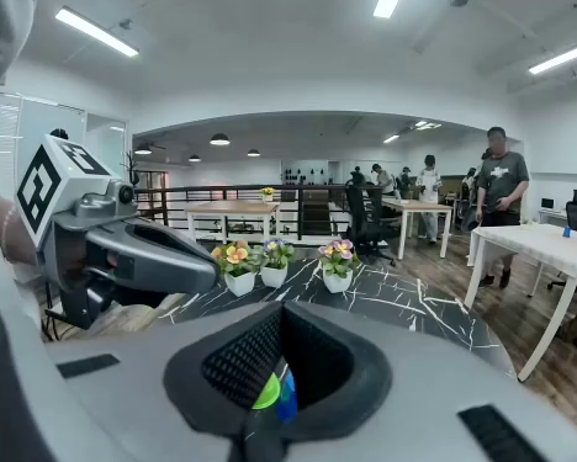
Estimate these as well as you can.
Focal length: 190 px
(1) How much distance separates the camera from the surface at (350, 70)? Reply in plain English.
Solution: Along the camera's viewing axis, the surface at (350, 70) is 2.04 meters out.
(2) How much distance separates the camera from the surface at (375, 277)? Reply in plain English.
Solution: Along the camera's viewing axis, the surface at (375, 277) is 0.60 meters out.
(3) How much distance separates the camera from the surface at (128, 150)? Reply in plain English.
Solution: Along the camera's viewing axis, the surface at (128, 150) is 2.60 meters out.
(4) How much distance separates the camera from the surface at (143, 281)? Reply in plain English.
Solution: Along the camera's viewing axis, the surface at (143, 281) is 0.11 meters out.
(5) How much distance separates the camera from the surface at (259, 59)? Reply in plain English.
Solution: Along the camera's viewing axis, the surface at (259, 59) is 1.99 meters out.
